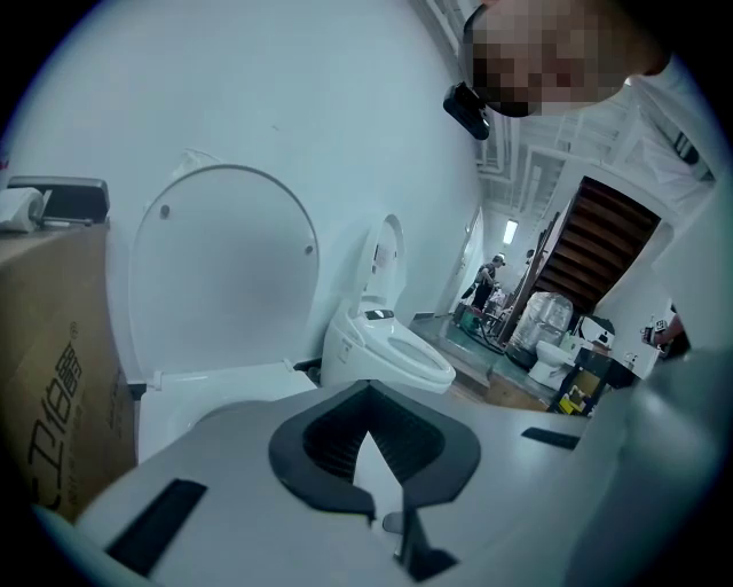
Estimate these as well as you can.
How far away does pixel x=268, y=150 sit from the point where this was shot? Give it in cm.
Around 41.2 cm

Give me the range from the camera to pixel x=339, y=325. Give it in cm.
Around 79.8 cm

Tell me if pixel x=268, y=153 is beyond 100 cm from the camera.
No

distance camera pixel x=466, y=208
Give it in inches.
Around 79.7 in

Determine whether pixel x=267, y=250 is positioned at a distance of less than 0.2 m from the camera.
No

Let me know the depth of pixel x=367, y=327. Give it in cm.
Around 73.4 cm

